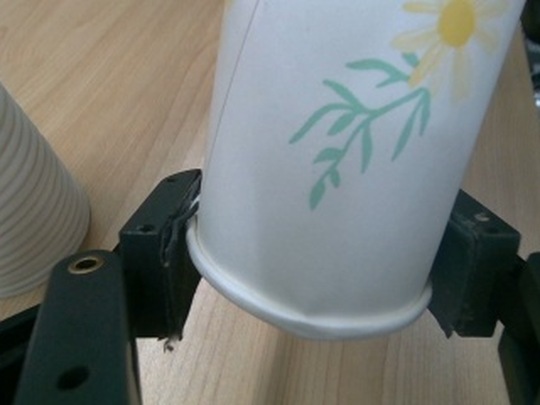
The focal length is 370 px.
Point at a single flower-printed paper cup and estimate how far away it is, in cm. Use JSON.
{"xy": [345, 169], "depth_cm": 6.3}
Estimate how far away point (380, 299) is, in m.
0.074
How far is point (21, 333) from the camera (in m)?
0.069
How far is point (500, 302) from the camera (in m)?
0.080
